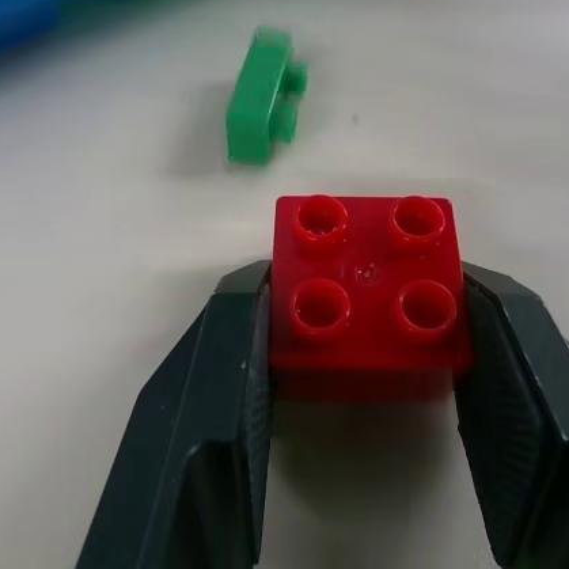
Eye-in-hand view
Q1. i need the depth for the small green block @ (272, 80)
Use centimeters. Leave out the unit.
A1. 13.3

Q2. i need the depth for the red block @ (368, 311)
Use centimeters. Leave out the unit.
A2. 8.6

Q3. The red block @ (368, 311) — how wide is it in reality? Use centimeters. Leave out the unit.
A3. 3.1

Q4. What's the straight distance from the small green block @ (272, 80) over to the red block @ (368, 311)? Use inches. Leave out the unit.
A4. 2.9

